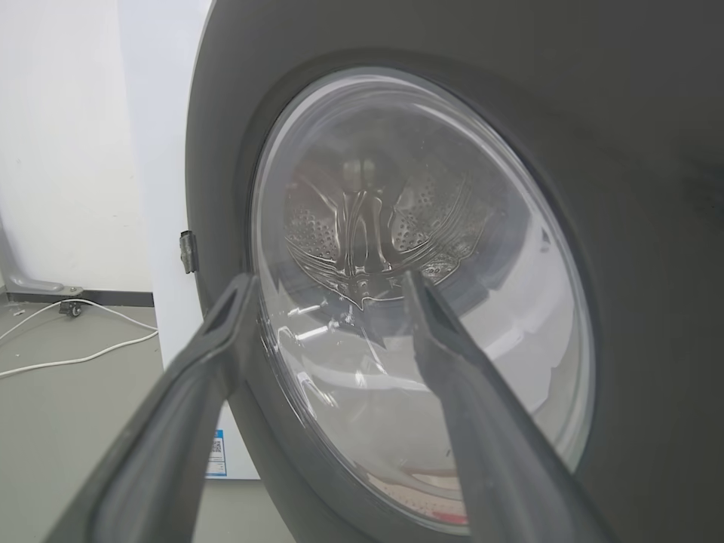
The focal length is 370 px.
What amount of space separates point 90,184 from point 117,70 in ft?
1.016

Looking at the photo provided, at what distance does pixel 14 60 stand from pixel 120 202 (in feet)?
1.310

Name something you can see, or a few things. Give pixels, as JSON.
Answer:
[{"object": "glass", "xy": [381, 347]}]

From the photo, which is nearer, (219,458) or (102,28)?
(219,458)

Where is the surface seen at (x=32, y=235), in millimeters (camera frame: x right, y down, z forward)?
(-936, -101, 972)

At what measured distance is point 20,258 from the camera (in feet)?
3.270

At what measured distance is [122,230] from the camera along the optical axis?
99.4cm

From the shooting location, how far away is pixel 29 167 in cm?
89.1

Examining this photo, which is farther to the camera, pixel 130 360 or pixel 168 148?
pixel 130 360

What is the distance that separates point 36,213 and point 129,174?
31.0 cm

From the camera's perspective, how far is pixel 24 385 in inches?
30.61

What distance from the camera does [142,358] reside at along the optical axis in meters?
0.904

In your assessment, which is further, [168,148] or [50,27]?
[50,27]

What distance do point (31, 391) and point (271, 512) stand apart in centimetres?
62.7

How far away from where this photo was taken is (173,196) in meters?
0.403

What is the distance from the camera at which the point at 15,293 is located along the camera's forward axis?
1.017 meters

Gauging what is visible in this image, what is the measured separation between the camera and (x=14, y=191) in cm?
91.4

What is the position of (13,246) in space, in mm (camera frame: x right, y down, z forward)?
(-1004, -72, 979)
